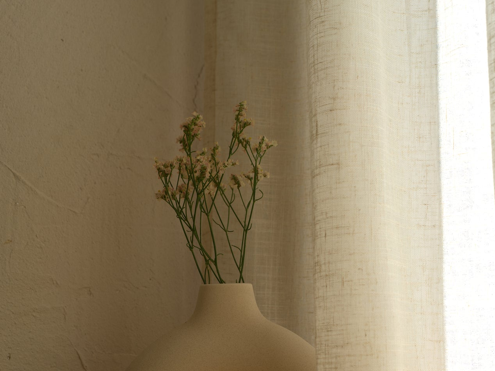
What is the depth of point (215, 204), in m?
0.919
